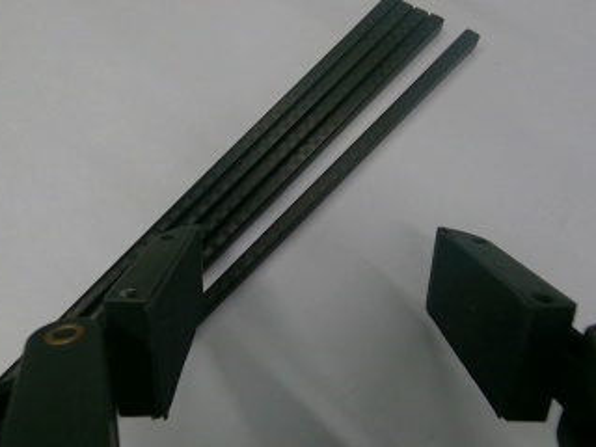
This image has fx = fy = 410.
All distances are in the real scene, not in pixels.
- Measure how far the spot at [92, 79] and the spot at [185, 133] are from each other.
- 1.8 inches
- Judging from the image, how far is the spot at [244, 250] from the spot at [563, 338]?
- 3.2 inches
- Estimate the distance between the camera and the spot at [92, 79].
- 5.9 inches
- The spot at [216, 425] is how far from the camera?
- 4.0 inches
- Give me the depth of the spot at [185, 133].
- 5.5 inches
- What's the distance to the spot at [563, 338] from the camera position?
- 2.6 inches
